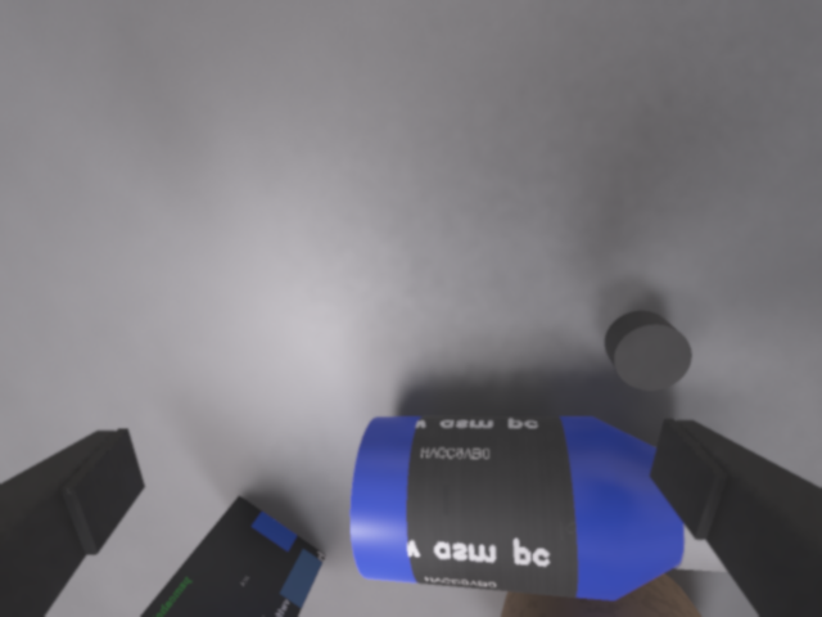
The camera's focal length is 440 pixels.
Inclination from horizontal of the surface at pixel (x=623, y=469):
64°
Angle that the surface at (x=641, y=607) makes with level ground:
79°
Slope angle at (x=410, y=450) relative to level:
68°
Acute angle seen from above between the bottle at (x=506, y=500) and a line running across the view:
6°
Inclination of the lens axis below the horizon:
70°
